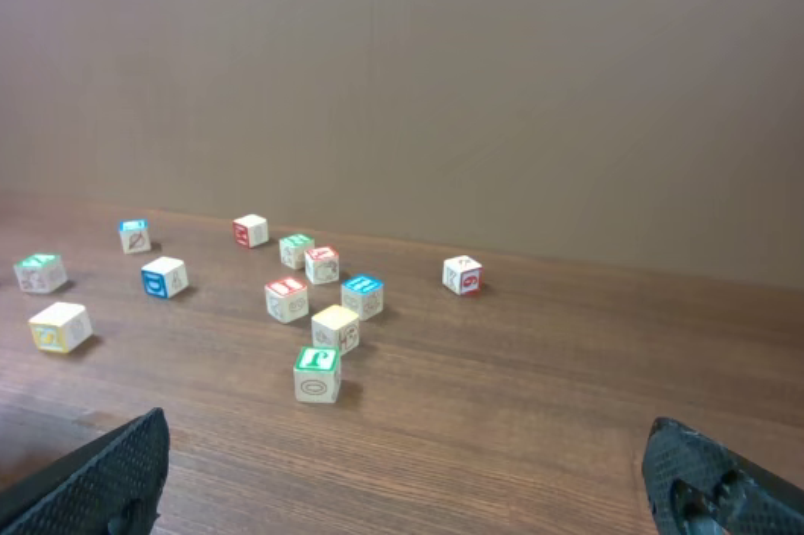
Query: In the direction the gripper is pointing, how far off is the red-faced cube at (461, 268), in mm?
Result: 396mm
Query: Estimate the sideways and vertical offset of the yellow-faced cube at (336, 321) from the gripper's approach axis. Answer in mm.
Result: 61mm left, 149mm down
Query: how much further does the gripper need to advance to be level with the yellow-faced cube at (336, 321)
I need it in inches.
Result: 11.2in
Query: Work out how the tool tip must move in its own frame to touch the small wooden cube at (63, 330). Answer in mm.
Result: 285mm left, 149mm down, 268mm forward
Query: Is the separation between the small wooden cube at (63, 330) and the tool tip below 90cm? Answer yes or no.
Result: Yes
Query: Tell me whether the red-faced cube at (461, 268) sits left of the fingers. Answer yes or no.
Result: No
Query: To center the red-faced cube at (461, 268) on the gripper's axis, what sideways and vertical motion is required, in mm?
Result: 54mm right, 152mm down
